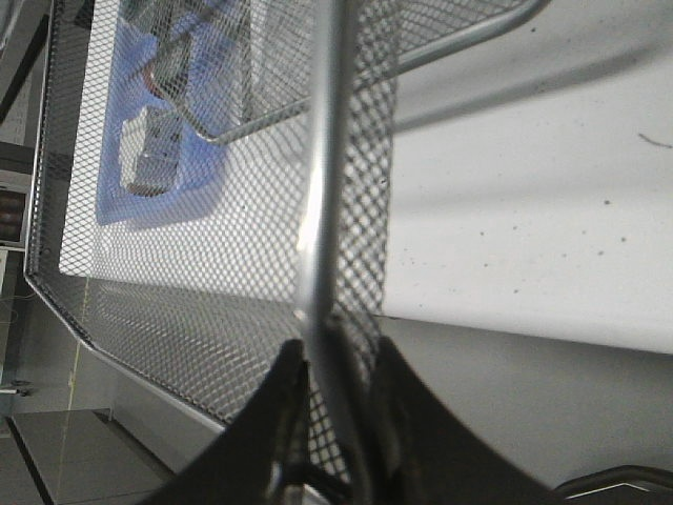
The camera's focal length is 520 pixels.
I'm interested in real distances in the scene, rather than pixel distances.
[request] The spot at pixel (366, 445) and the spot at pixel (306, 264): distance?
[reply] 32 mm.
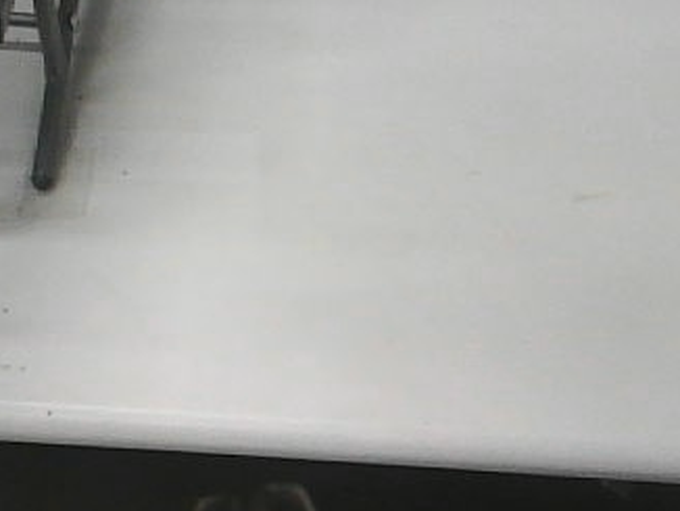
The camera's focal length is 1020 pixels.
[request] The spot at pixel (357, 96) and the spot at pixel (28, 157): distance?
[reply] 157 mm.
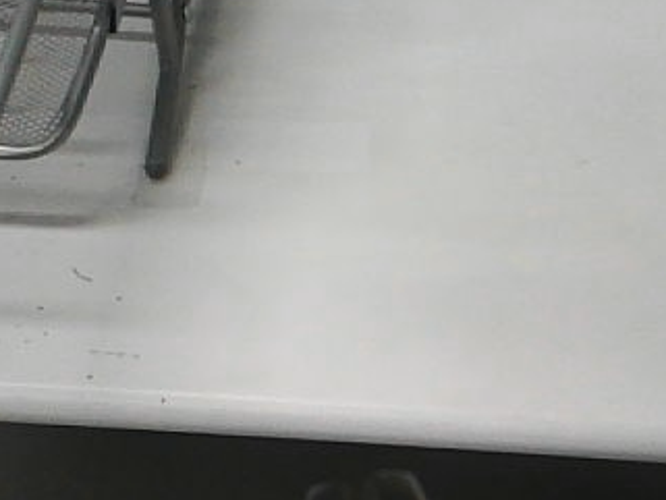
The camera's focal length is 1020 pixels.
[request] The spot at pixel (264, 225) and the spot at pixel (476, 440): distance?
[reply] 133 mm.
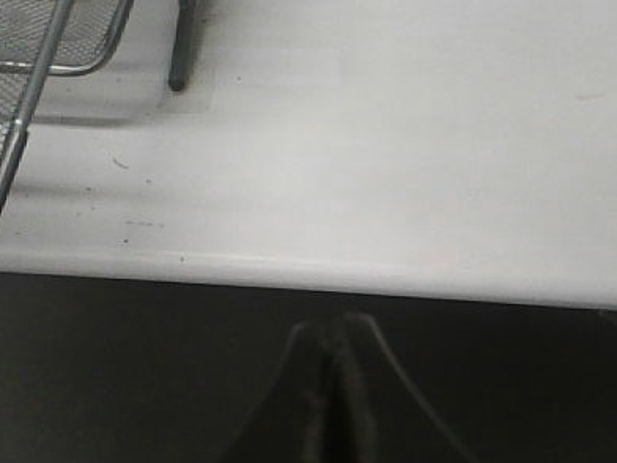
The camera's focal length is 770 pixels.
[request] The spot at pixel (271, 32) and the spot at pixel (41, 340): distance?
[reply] 804 mm.
